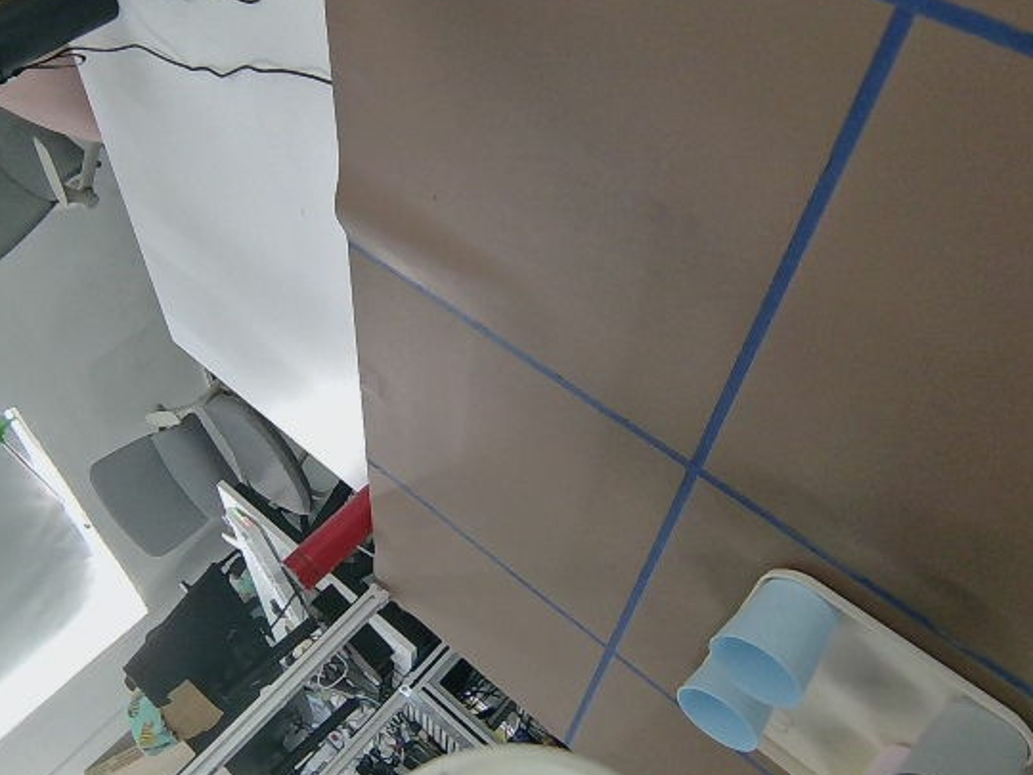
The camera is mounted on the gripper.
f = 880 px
The distance between the camera and the blue cup at (771, 647) comes out to 26.0 inches.
The maximum extent of the blue cup at (771, 647) is roughly 3.8 inches.
